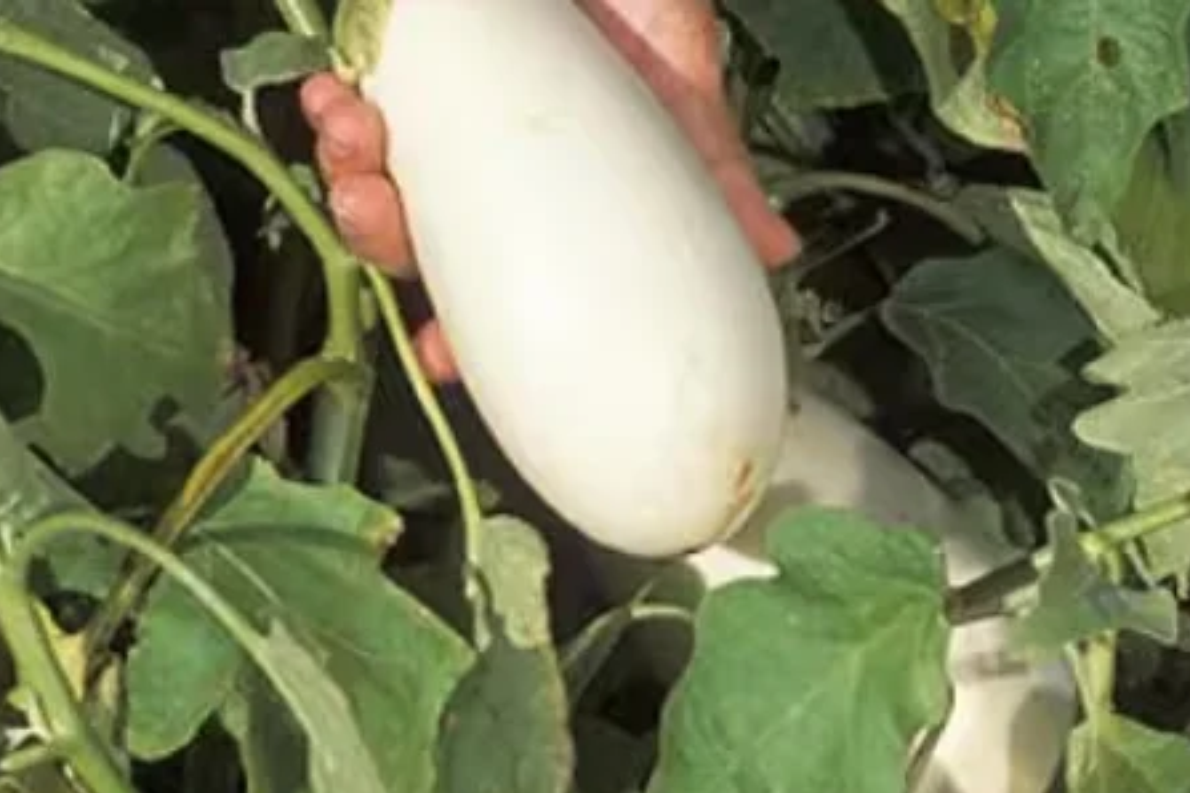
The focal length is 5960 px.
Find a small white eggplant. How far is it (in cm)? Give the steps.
Position in the image: (981, 661)
Edges: (773, 475), (1050, 783)
Apparent span = √((1050 - 773)² + (783 - 475)²) = 414 px
Actual span ≈ 11.2 cm
Depth = focal length × actual span / apparent span = 5960 × 11.2 / 414 = 161.2 cm
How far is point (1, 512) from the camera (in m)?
1.431
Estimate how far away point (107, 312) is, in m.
1.504
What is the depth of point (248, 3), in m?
1.673
